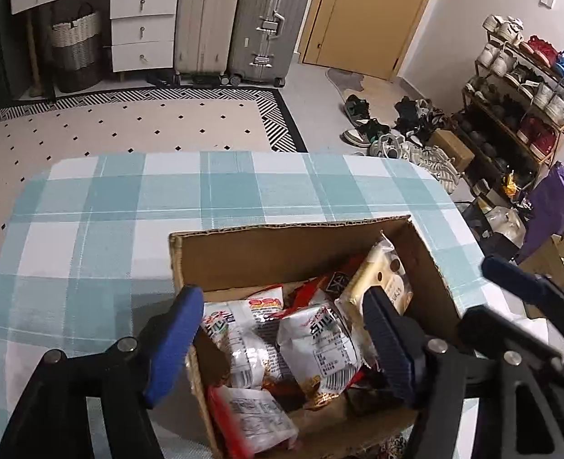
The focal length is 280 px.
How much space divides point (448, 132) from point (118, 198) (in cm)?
207.9

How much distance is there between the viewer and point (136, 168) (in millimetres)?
386

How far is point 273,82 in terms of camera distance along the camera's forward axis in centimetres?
182.1

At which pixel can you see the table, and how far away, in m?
(118, 202), 0.342 m

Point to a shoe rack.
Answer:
(522, 98)

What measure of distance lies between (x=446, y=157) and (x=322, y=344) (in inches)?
70.98

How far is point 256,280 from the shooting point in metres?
0.289

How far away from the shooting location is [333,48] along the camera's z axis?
7.626ft

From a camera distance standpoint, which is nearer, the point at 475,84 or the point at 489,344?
the point at 489,344

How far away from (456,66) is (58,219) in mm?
2985

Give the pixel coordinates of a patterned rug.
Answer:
[118,130]

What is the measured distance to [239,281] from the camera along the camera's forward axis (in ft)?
0.925

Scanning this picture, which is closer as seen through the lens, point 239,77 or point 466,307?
point 466,307

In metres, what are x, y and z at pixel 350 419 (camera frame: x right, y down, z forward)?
(0.071, 0.198, 0.236)

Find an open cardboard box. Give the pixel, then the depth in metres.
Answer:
(272, 243), 0.239 metres

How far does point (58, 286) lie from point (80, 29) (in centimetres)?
179.3

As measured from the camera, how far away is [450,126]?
182.4 cm

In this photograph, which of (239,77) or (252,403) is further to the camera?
(239,77)

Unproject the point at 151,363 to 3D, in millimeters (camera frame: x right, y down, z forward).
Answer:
(-39, 41, 71)

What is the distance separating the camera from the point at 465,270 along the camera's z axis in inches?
16.28

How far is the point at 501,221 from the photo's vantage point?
106.9 cm

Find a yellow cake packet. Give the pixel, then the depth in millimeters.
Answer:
(384, 275), 232 millimeters
